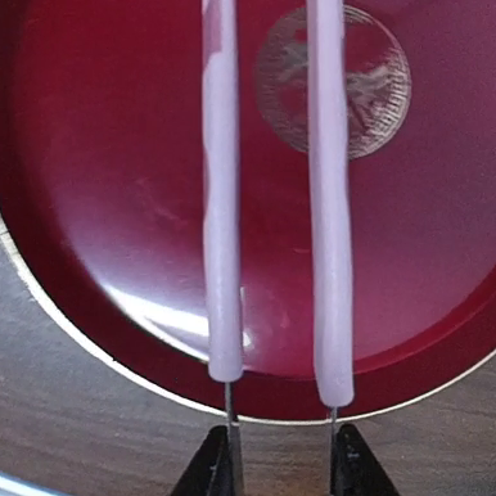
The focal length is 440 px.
(1) What two moves in the plane perpendicular to the gripper's axis would put the TCP in line with the round red tray at column 477, row 75 (centimeters)? Leave out the unit. Positive means right and up.
Solution: 9.7, 7.1
(2) How far forward along the gripper's pointing direction does the round red tray at column 477, row 75 sit relative to the gripper's fingertips (centimeters)? Leave out the unit.
Solution: 14.2
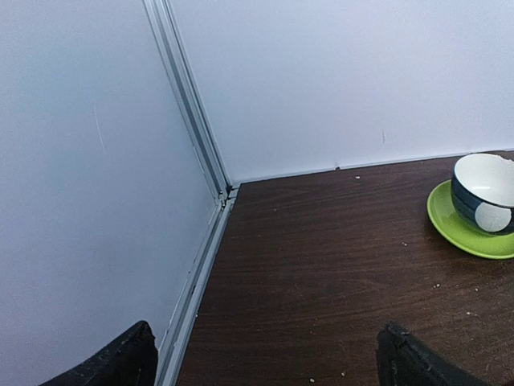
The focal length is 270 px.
(3) How far forward along the gripper's pointing direction does the plate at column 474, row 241 sit relative to the gripper's fingertips (centimeters)? Leave out the unit.
Solution: 13.6
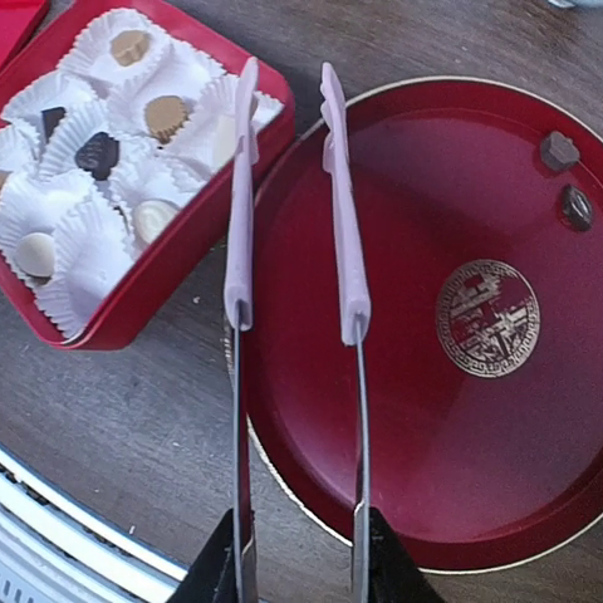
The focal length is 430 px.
(4) How far forward along the gripper's pointing direction does the round red plate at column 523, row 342 sit relative to the gripper's fingertips (centimeters)? Leave out the unit.
Solution: 14.1
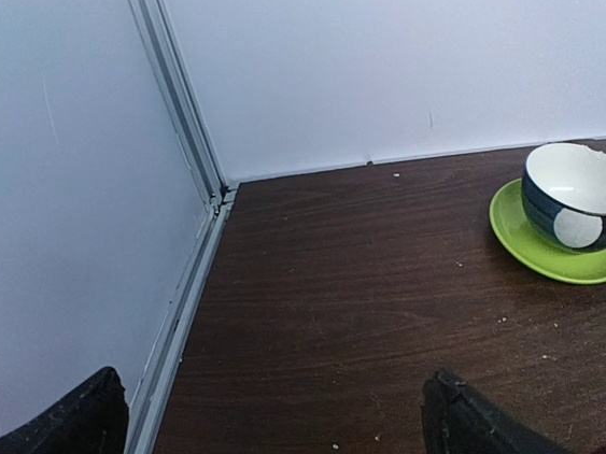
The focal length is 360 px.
(5) How far forward along the gripper's pointing direction does the plate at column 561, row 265 sit relative to the gripper's fingertips (centimeters)? Leave out the unit.
Solution: 12.9
